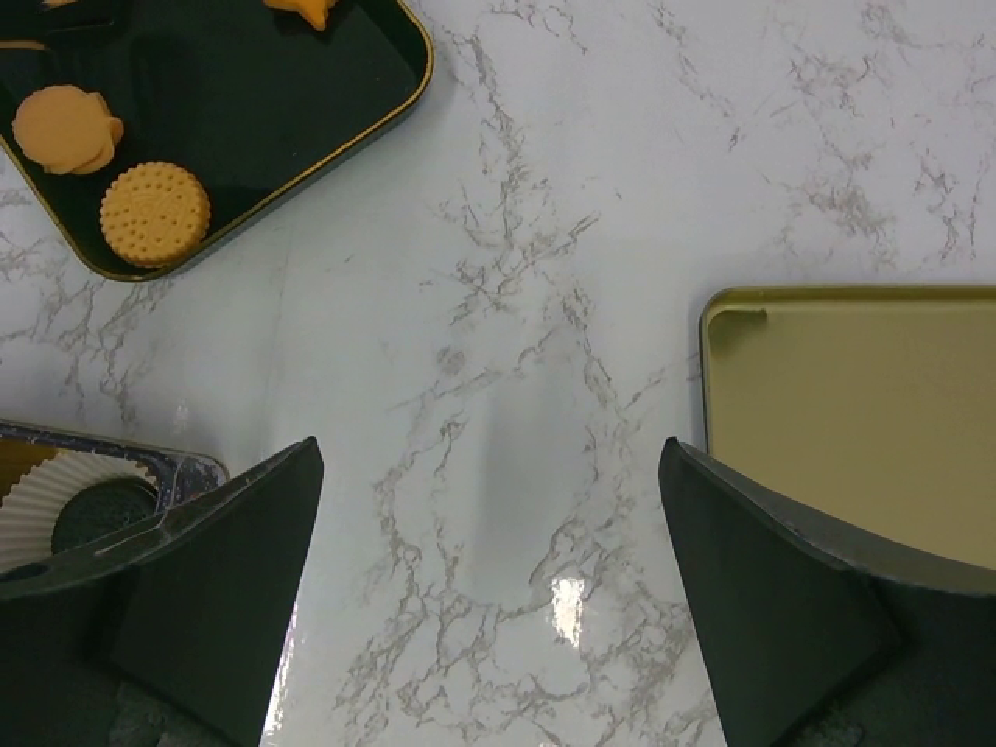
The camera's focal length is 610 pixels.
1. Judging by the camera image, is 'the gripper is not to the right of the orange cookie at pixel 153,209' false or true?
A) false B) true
A) false
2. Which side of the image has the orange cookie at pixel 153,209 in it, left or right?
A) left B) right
A) left
